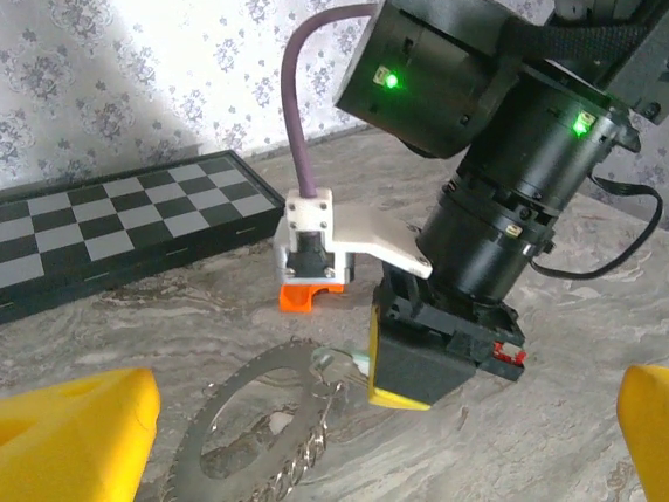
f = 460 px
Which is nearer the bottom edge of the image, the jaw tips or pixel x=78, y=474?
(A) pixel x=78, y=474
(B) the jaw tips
(A) pixel x=78, y=474
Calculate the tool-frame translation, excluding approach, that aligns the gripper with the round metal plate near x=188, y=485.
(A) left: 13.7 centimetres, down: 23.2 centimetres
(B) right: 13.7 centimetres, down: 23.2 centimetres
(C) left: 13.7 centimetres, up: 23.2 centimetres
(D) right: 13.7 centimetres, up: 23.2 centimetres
(A) left: 13.7 centimetres, down: 23.2 centimetres
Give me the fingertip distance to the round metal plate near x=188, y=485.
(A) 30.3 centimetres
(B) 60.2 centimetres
(A) 30.3 centimetres
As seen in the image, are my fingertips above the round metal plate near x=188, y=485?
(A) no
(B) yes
(B) yes
